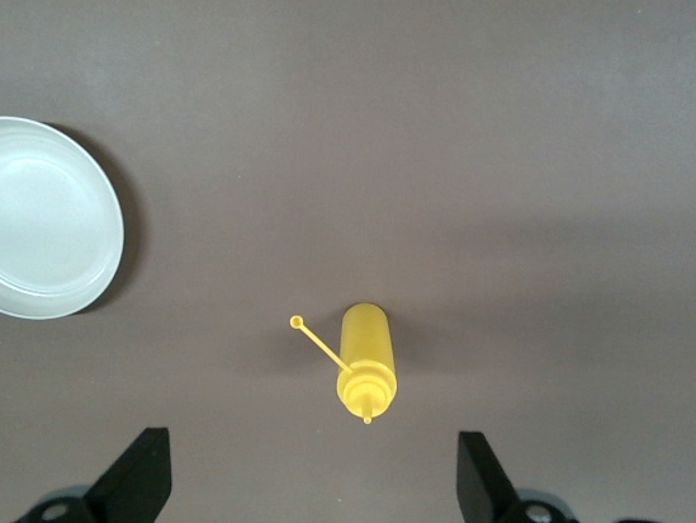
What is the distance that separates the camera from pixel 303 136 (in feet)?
1.55

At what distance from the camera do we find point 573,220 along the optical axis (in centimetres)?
48.8

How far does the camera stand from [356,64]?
1.493 feet

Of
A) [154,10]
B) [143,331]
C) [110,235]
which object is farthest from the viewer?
[143,331]

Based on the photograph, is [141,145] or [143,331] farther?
[143,331]

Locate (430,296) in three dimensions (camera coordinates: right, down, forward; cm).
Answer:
(8.6, 3.6, 51.0)

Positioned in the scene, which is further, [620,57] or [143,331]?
[143,331]

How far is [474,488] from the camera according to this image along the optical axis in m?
0.13

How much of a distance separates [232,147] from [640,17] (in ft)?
1.30

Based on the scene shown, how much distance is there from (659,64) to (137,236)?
53.1 cm

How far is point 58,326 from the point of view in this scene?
20.78 inches

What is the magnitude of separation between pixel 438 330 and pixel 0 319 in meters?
0.47

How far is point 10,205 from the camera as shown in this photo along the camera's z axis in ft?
1.60

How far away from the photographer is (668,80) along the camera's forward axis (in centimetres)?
45.3

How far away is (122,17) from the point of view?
448mm

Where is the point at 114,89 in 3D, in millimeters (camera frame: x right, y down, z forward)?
(-222, -163, 464)

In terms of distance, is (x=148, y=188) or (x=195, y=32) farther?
(x=148, y=188)

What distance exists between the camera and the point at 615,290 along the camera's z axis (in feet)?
1.66

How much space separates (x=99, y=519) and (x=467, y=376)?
465mm

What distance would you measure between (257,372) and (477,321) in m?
0.24

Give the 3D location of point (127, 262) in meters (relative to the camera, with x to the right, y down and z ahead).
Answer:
(-0.229, 0.001, 0.508)

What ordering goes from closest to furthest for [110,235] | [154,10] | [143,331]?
[154,10], [110,235], [143,331]

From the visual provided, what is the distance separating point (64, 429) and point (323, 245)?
372 mm
